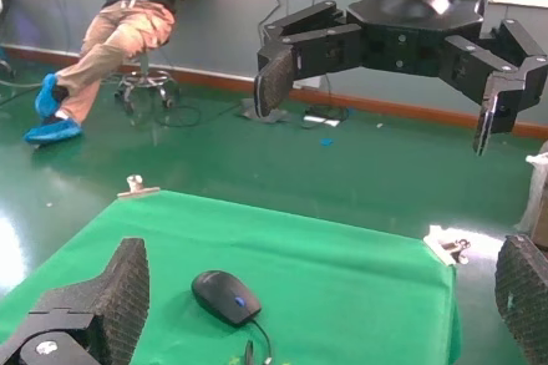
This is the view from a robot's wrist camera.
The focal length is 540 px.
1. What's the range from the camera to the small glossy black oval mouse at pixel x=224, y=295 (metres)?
0.722 metres
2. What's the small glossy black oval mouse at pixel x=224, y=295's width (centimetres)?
5.9 centimetres
